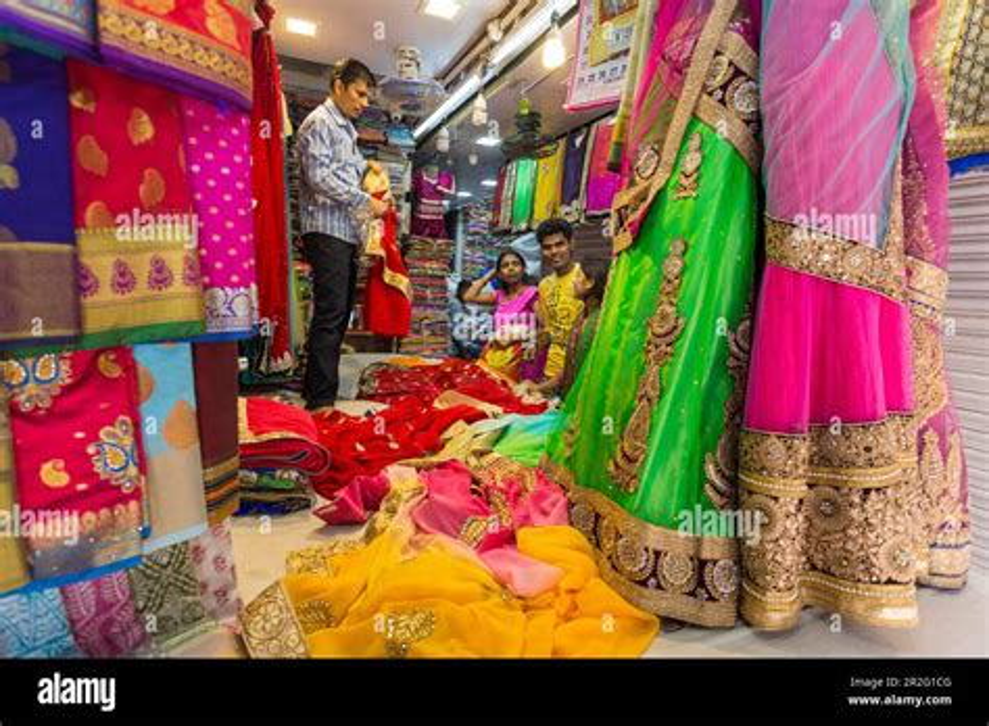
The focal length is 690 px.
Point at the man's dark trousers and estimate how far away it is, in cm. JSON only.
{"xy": [328, 313], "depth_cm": 342.1}
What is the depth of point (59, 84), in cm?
103.1
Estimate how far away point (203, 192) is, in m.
1.192
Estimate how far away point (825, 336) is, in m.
1.431
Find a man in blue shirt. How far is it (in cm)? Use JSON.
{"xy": [332, 222], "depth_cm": 338.7}
